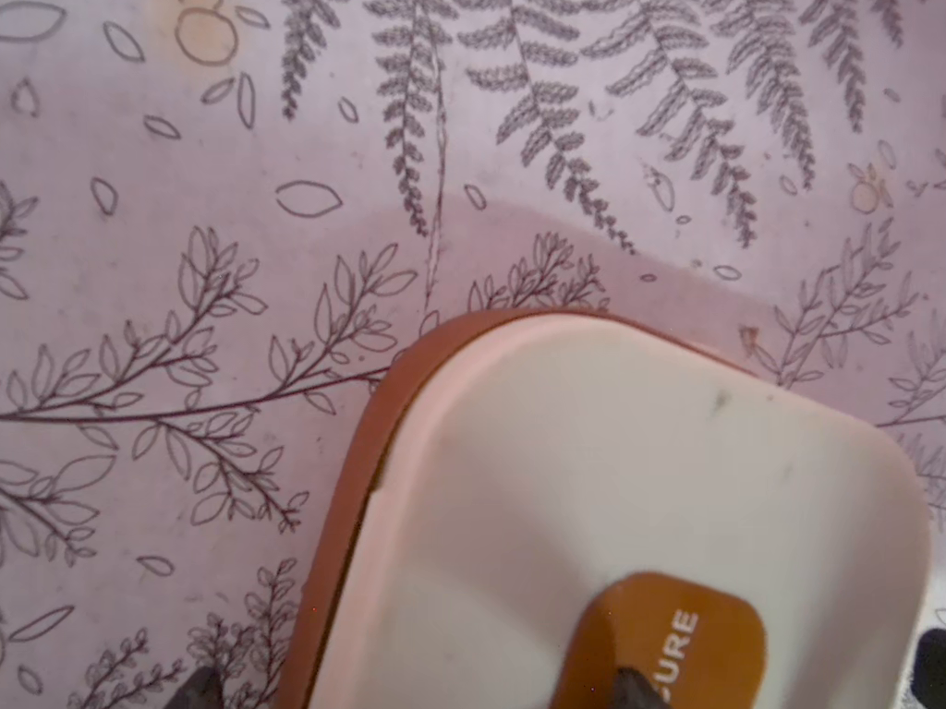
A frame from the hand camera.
- the closed case at (611,484) forward offset from the fingertips along the gripper's pointing direction (mm): 9
- TCP centering move for the closed case at (611,484) (mm): 27 to the right, 30 up
